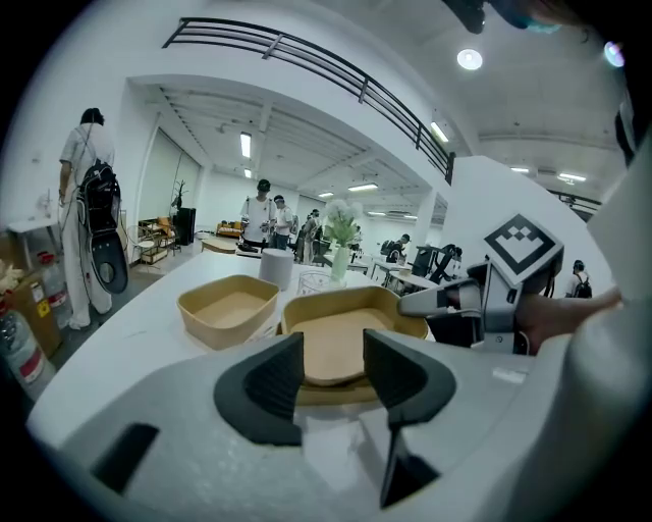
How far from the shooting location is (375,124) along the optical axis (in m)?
1.809

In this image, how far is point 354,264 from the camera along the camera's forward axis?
94.86 inches

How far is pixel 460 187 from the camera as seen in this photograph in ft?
9.442

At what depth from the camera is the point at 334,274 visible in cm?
54.1

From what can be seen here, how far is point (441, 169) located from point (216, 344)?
459.7cm

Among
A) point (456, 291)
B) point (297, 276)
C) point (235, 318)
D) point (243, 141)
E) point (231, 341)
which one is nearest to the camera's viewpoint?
point (456, 291)

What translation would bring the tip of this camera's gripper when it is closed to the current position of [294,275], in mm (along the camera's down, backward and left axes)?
(8, -392, 126)

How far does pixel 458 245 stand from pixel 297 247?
4.174 metres

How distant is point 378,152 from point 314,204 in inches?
144.86

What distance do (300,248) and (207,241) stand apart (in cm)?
239.1

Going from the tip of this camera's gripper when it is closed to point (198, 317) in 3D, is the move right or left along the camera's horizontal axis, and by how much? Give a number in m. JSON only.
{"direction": "left", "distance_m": 0.218}

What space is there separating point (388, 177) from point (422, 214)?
1349 mm

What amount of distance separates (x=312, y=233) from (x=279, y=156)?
232.5 centimetres

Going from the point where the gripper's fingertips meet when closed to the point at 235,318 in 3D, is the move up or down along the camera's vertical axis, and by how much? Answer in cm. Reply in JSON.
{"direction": "down", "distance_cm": 5.1}

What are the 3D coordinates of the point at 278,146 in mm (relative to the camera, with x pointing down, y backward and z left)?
(-2611, -3041, 1215)

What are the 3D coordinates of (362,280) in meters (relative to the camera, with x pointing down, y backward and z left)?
(0.099, -0.637, -0.134)

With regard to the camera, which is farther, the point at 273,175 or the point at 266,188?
the point at 273,175

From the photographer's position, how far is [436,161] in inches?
111.64

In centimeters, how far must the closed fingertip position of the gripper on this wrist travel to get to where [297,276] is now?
40.3

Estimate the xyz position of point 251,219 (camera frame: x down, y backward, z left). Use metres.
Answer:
(-0.533, -1.989, 1.116)

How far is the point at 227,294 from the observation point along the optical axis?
0.892 feet

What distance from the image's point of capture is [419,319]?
168mm

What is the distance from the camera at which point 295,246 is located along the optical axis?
4688mm

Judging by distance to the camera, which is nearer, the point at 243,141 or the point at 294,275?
the point at 294,275

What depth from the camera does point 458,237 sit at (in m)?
2.905

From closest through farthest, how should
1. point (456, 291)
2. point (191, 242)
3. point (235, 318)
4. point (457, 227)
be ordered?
point (456, 291), point (235, 318), point (457, 227), point (191, 242)

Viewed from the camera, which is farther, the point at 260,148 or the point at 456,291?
the point at 260,148
